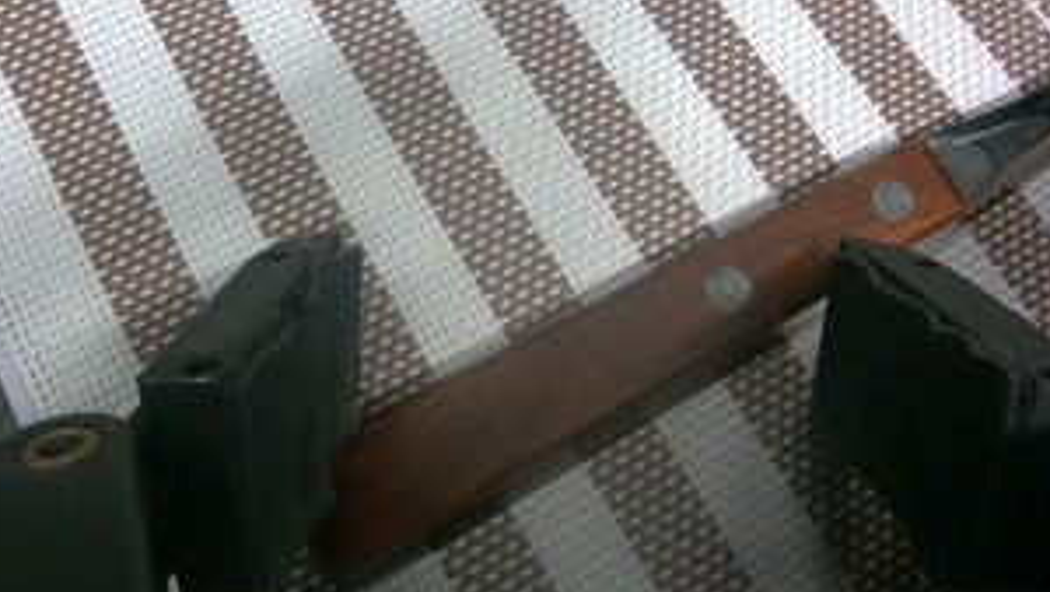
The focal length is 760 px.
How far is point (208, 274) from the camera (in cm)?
10.6
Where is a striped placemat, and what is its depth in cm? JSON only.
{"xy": [516, 57], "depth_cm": 11.7}
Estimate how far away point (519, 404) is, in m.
0.089
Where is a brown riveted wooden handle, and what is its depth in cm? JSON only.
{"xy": [460, 443], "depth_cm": 8.7}
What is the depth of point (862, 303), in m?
0.082
